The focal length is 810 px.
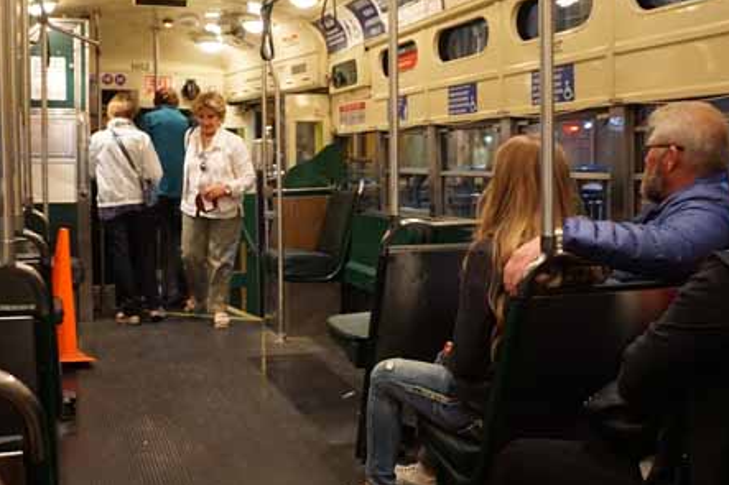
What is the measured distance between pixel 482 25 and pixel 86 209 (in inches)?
133

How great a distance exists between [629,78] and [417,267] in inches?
90.3

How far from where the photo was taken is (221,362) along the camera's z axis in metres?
5.12

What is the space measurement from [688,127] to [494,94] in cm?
369

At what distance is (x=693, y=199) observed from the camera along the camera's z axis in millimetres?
2315

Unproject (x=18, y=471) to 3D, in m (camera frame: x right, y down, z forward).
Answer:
(-0.53, 0.35, 1.23)

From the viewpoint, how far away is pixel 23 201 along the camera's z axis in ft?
11.7

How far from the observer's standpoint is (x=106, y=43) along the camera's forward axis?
33.2 feet

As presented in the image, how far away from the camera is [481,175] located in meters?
6.19

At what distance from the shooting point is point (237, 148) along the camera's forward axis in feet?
19.6

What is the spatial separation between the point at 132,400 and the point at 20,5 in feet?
7.02

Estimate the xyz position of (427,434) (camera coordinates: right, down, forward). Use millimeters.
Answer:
(200, 625, 2706)

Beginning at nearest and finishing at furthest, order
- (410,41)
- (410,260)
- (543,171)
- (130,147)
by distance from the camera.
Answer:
(543,171) < (410,260) < (130,147) < (410,41)

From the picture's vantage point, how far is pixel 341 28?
8.79m

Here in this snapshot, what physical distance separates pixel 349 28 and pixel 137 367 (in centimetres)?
491

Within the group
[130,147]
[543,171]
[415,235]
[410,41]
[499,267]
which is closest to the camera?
[543,171]

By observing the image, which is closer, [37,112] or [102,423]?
[102,423]

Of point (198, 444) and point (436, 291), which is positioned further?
point (198, 444)

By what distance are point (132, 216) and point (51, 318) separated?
14.5ft

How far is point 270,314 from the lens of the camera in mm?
5712

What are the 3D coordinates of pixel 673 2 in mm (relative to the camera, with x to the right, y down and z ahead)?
(1643, -1285, 4455)

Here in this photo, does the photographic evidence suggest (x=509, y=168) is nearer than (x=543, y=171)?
No

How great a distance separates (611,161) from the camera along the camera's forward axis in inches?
192
